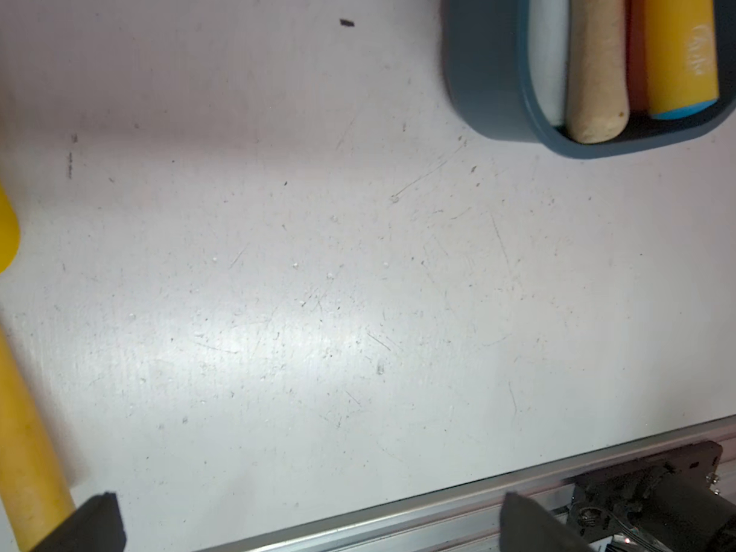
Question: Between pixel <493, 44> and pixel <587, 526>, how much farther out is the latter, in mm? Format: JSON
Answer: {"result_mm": 205}

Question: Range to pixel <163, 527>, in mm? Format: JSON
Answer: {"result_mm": 218}

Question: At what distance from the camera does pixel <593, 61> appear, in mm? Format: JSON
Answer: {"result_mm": 195}

